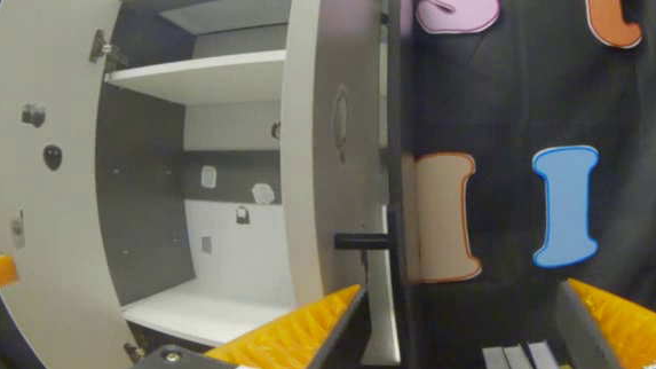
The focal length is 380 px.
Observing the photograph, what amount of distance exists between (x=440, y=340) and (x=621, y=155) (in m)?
0.597

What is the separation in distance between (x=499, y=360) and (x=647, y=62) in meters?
0.749

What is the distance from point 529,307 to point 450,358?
0.715 ft

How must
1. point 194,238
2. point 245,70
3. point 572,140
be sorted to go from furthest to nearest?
point 194,238 → point 572,140 → point 245,70

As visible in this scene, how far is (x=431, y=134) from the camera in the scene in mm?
684

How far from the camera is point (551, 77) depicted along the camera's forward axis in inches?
23.63

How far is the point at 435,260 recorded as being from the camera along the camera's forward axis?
0.699 m

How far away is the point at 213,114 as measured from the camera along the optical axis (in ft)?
2.621

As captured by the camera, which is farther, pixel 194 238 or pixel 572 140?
pixel 194 238

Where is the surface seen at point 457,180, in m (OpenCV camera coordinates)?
(0.247, -0.007, 0.674)

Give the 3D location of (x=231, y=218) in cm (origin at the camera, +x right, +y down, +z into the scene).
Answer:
(-21.8, 8.7, 80.5)

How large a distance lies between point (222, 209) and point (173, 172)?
14.7 cm

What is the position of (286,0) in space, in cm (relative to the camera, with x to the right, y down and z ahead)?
(-9.8, -36.0, 58.8)

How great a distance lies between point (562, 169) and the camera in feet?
1.997

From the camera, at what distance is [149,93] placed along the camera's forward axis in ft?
2.219

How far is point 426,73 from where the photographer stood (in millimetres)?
681

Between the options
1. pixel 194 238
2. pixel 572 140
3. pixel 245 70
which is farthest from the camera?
pixel 194 238

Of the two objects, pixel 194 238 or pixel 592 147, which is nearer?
pixel 592 147

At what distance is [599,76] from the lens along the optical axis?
57.0cm

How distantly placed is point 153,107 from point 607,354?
81.8 cm

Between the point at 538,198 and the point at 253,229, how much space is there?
0.597m

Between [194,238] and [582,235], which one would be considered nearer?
[582,235]

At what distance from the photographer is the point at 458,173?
67.3 centimetres
